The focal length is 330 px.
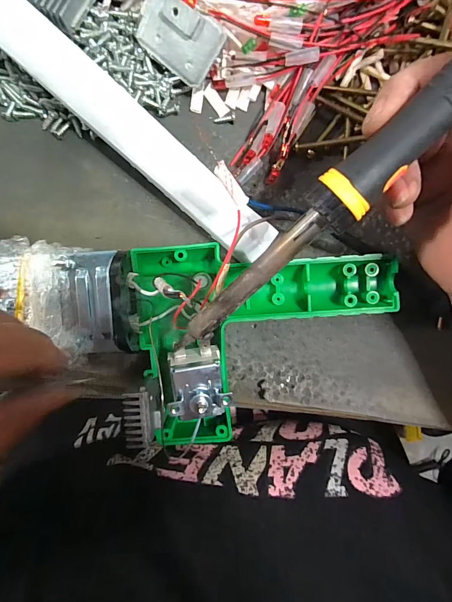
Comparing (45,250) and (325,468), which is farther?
(325,468)

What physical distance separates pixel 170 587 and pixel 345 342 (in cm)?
16.9

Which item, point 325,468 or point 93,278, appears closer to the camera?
point 93,278

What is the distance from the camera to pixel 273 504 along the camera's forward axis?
18.8 cm

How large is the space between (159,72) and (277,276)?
0.14 m

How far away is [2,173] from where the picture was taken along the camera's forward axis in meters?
0.20

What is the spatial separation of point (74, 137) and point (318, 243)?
0.17 meters

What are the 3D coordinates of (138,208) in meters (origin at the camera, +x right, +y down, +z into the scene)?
(-0.056, -0.060, 0.209)

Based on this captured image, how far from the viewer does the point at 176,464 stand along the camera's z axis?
0.21 m

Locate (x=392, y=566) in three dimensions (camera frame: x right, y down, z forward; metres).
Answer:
(0.087, 0.139, 0.173)

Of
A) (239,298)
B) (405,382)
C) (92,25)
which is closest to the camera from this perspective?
(239,298)

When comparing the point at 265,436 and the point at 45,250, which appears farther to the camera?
the point at 265,436

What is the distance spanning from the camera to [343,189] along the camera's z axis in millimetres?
133

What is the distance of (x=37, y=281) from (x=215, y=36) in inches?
6.56

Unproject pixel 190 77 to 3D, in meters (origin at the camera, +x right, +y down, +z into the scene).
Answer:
(-0.021, -0.130, 0.188)

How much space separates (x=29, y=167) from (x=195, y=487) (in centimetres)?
22.0

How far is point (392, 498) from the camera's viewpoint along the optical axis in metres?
0.20

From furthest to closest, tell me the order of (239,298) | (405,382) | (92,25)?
(405,382), (92,25), (239,298)

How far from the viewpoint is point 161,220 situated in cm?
20.9

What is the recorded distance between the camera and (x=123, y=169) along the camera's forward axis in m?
0.20

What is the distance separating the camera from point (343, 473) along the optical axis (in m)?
0.20

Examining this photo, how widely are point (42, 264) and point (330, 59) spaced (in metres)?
0.20

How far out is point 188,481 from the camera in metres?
0.20
